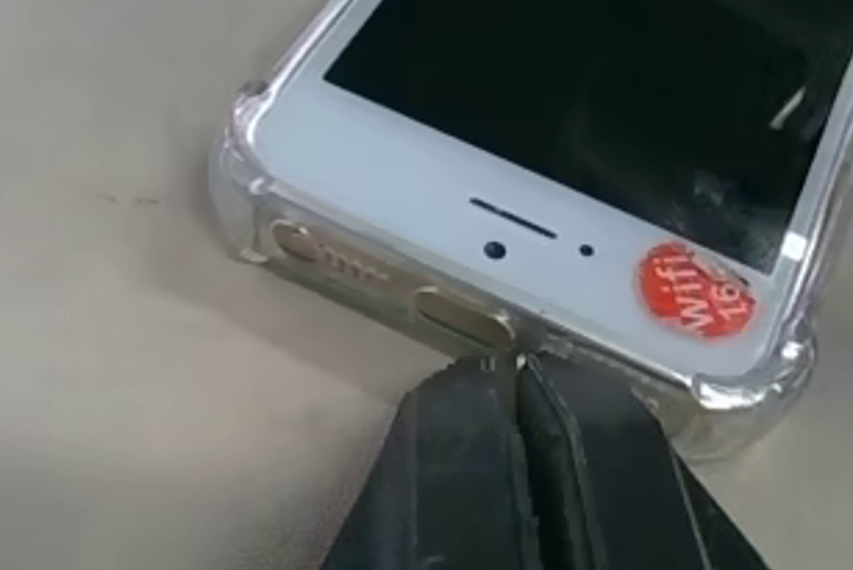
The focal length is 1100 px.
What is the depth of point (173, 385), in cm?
10.4
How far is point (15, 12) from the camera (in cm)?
12.5
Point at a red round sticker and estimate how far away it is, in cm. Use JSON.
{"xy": [690, 287], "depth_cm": 10.9}
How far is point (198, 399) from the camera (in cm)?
10.4
